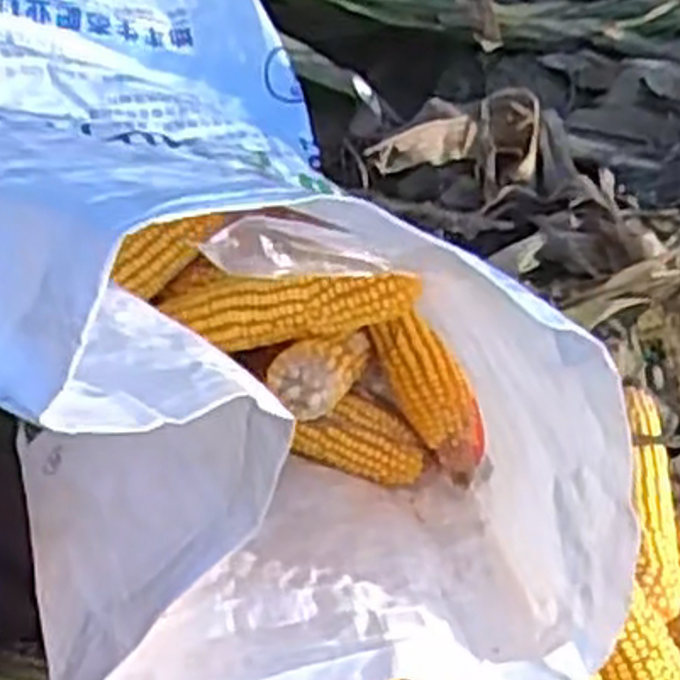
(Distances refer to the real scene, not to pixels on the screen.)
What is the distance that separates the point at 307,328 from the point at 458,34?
0.554m

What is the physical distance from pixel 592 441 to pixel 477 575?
0.536 feet

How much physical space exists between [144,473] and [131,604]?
7.3 centimetres

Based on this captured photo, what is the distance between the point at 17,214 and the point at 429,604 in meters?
0.354

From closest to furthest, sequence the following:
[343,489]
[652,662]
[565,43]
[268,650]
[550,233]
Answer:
[268,650] < [652,662] < [343,489] < [550,233] < [565,43]

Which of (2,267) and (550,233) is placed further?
(550,233)

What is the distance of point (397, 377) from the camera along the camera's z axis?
0.798 m

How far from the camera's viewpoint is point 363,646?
61.0 cm

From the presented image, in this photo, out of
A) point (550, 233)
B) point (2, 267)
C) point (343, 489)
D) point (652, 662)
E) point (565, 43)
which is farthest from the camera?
point (565, 43)

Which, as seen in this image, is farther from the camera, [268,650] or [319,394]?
[319,394]

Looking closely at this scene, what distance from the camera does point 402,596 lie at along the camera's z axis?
2.170 feet

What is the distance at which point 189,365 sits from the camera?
0.477 m

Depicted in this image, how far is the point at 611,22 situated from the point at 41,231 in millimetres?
901

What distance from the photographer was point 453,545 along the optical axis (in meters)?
0.734

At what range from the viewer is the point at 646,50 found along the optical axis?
1.161 meters

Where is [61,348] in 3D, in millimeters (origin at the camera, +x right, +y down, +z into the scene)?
(-92, 3, 385)

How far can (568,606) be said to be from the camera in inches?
25.62

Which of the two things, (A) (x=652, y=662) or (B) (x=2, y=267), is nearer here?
(B) (x=2, y=267)

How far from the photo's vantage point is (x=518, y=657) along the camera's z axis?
2.070 ft

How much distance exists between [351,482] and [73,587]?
0.826 feet

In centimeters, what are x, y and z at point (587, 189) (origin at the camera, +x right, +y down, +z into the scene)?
(22.1, -13.4, 99.7)

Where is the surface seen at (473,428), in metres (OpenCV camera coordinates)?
(0.093, 0.061, 0.774)

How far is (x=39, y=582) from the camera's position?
2.004 ft
